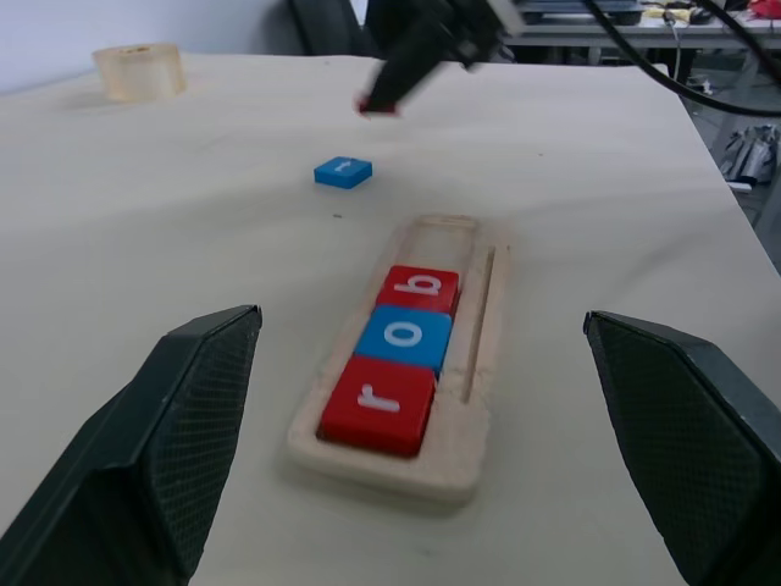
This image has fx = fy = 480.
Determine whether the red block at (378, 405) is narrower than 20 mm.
no

